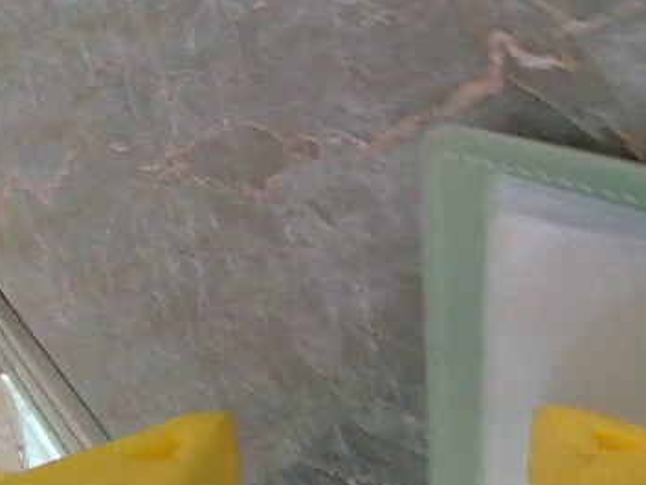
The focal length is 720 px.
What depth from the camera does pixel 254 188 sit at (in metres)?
0.176

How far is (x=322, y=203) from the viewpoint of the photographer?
155mm

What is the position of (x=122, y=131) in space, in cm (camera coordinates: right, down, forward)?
(-6.4, -3.6, 23.2)

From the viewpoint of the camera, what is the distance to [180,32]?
180 mm

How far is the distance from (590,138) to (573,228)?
0.55 inches

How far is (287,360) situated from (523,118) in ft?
0.356

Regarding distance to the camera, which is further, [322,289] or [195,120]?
[195,120]

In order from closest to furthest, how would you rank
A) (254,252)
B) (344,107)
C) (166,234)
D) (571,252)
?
(571,252)
(344,107)
(254,252)
(166,234)

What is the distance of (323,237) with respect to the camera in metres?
0.158

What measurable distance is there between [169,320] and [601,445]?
192 millimetres

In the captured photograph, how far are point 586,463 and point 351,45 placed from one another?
0.083 metres

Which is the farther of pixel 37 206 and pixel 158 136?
pixel 37 206

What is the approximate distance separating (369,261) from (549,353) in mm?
51

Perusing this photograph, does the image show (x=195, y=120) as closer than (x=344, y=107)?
No

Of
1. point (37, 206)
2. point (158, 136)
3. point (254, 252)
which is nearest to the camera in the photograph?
point (254, 252)

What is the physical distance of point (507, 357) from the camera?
11.0cm

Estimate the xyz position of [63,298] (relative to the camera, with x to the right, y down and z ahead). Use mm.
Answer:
(-126, 26, 364)

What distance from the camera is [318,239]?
16.0 cm

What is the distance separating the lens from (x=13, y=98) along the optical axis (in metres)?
0.325

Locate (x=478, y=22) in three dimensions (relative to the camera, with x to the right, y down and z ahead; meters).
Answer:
(0.023, -0.033, 0.104)

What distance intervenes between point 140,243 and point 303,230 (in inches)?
4.17

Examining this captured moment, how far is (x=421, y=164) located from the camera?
125mm

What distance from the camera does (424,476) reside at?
0.520 ft
